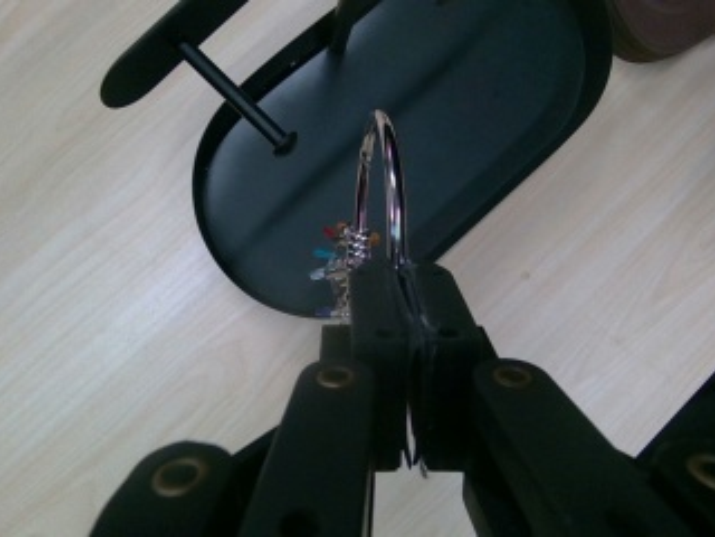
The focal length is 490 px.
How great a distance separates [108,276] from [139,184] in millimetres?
60

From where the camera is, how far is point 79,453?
0.961 feet

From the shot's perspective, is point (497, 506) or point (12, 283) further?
point (12, 283)

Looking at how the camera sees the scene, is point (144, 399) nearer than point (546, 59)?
Yes

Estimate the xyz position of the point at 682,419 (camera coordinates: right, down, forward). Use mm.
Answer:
(270, 125, 403)

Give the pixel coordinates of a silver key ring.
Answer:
[380, 184]

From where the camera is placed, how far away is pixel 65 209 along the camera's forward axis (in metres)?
0.292

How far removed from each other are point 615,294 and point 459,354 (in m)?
0.309

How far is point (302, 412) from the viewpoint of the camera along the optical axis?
64 mm

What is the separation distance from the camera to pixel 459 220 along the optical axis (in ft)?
1.071

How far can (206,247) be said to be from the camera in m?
0.281

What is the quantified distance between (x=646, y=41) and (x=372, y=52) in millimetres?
181

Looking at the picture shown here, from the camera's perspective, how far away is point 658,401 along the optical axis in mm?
346

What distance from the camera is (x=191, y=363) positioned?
0.992 ft

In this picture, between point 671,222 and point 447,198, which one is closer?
point 447,198

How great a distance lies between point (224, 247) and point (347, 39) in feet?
0.492

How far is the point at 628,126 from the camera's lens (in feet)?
1.126

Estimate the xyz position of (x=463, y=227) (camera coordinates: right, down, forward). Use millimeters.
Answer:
(71, -28, 325)
